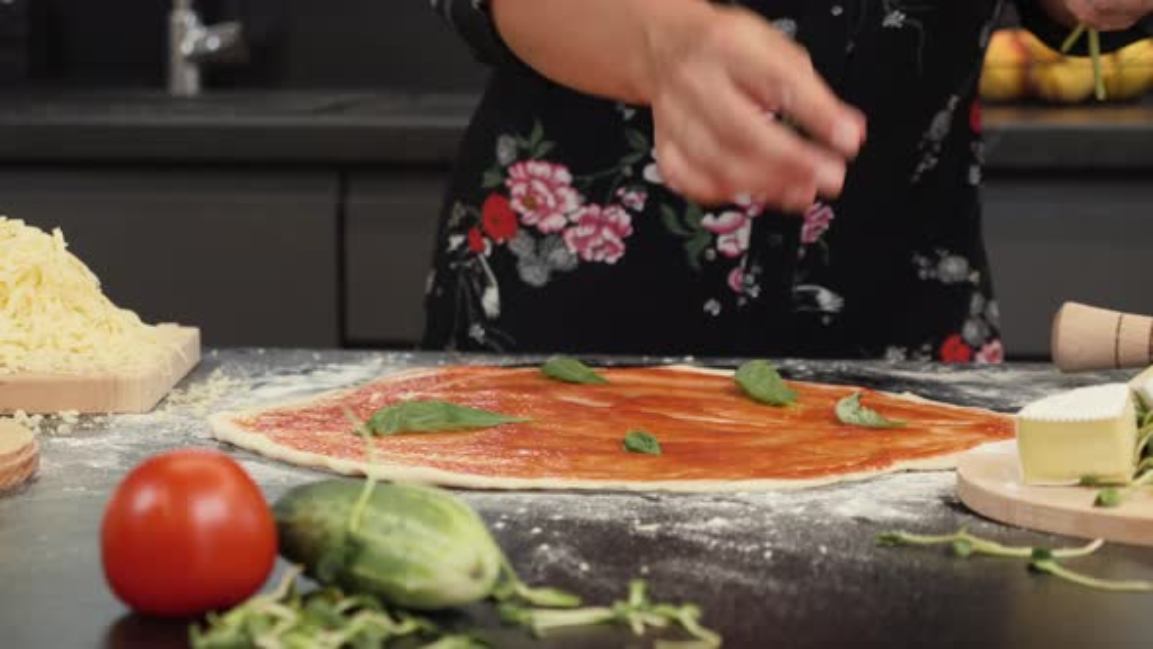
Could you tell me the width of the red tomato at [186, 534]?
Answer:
Best guess: 0.07 m.
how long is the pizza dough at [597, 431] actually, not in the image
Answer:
Probably 0.42 m.
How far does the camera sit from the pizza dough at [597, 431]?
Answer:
Somewhere near 1.57 m.
